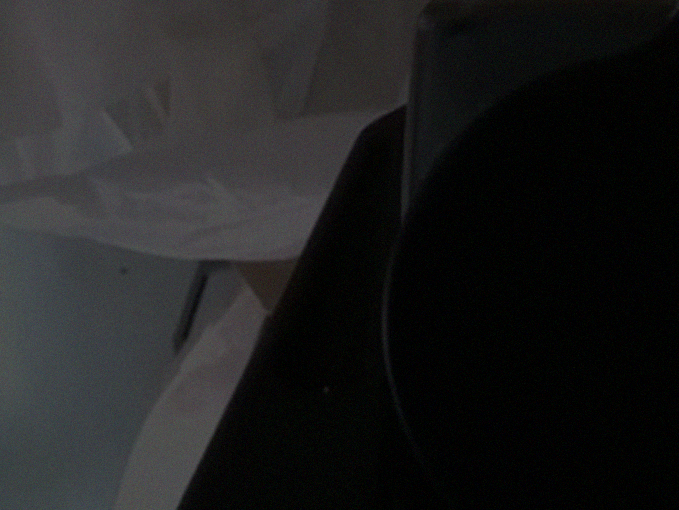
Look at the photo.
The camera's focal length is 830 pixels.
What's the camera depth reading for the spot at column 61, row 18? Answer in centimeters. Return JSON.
{"answer_cm": 26.1}

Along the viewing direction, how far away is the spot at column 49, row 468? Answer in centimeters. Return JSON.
{"answer_cm": 160.5}

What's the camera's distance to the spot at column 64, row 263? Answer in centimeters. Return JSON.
{"answer_cm": 150.3}

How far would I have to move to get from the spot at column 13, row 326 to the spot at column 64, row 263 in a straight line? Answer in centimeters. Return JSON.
{"answer_cm": 19.1}

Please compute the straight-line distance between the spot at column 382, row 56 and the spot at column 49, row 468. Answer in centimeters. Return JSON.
{"answer_cm": 149.5}

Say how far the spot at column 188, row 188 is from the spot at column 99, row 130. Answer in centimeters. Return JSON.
{"answer_cm": 8.1}

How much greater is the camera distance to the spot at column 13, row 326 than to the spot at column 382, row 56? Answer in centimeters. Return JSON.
{"answer_cm": 133.1}

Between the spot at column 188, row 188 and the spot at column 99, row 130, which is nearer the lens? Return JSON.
{"answer": "spot at column 188, row 188"}

